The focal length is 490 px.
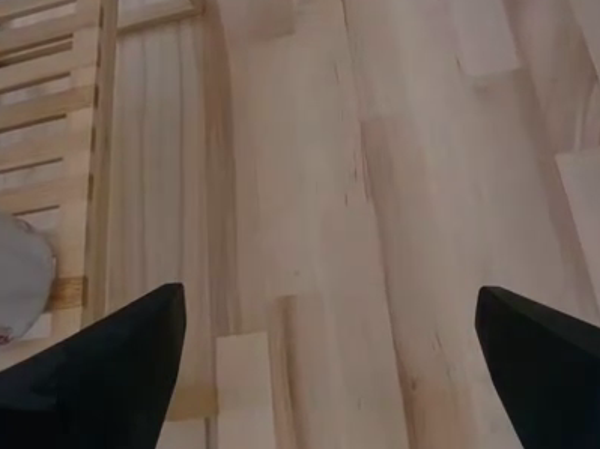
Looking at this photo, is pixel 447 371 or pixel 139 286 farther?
pixel 139 286

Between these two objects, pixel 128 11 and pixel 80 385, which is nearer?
pixel 80 385

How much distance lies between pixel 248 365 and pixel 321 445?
3.05 inches

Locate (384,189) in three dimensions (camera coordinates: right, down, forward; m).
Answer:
(0.067, -0.027, 0.389)

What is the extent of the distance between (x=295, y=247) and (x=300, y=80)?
6.12 inches

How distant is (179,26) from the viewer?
1.610 feet

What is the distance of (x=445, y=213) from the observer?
0.372 m

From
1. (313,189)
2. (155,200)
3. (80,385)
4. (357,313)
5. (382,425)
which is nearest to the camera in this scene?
(80,385)

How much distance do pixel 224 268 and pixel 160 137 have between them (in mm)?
146

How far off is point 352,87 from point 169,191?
0.185 meters

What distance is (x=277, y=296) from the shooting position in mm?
380

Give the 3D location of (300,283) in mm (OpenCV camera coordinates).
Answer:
(0, 46, 379)

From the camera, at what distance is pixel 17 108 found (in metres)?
0.272

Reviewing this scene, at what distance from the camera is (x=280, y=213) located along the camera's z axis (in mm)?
402

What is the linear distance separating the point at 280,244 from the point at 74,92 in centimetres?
18.9

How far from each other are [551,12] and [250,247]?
1.045 feet

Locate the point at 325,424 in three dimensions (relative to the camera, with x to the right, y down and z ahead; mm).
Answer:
(18, 142, 343)

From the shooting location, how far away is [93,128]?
257 millimetres

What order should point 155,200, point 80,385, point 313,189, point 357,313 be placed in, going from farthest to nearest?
point 155,200 → point 313,189 → point 357,313 → point 80,385

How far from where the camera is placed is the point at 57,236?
0.783 feet

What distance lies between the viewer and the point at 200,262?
403mm

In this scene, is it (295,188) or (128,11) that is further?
(128,11)

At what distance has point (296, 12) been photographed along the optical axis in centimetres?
46.4
